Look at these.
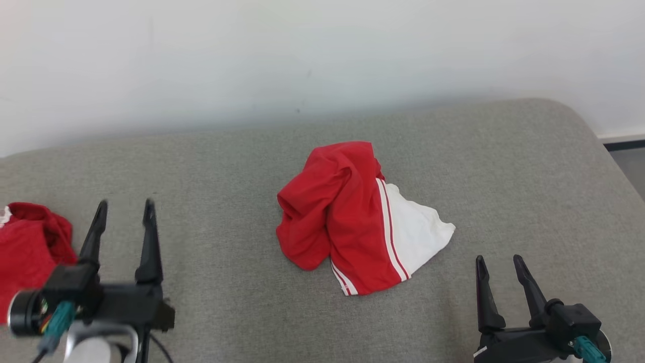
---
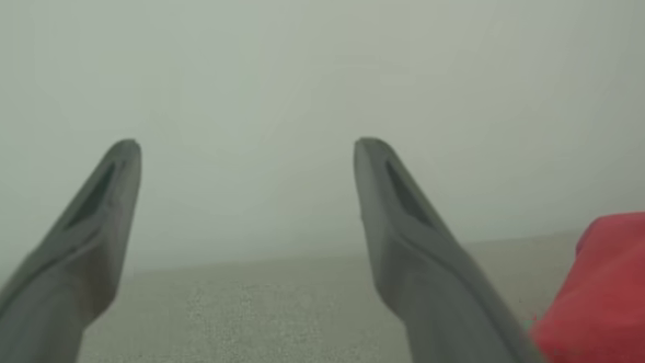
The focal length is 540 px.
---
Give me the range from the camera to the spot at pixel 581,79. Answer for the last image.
Estimated at 648 mm.

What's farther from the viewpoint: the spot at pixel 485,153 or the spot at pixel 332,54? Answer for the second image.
The spot at pixel 485,153, by depth.

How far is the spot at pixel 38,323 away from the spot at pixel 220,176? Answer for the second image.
They're about 522 mm apart.

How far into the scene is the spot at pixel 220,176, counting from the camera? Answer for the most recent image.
Somewhere near 583 mm.

